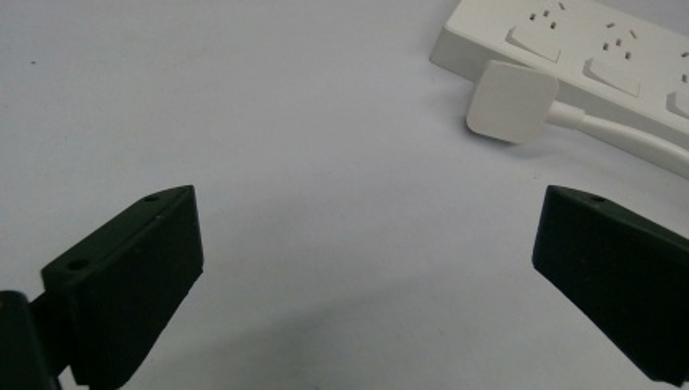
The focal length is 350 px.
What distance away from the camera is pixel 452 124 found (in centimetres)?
19.4

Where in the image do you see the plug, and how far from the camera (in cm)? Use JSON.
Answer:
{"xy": [512, 101], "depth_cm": 17.4}

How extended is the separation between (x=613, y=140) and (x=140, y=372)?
0.250 metres

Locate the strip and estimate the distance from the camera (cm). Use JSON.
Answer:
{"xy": [600, 56], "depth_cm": 19.5}

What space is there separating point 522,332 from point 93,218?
18.6 centimetres

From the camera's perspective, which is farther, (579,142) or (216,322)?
(579,142)

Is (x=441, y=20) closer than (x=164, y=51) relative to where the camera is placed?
No

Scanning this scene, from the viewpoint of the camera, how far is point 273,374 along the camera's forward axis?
12.8cm

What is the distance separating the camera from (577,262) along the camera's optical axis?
0.079m

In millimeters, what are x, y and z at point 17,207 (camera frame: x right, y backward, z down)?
(-137, -147, 5)

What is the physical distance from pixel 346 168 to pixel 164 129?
92 millimetres

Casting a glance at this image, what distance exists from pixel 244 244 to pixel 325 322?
0.047m

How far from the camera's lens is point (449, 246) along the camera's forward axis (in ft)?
0.523

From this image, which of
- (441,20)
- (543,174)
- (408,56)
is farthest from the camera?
(441,20)

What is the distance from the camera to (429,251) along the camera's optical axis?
0.157 m

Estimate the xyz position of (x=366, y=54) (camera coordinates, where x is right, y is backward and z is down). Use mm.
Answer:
(13, -214, -86)

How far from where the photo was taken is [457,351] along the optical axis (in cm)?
13.8

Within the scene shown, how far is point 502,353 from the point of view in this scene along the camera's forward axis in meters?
0.140

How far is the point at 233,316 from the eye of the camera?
0.136m
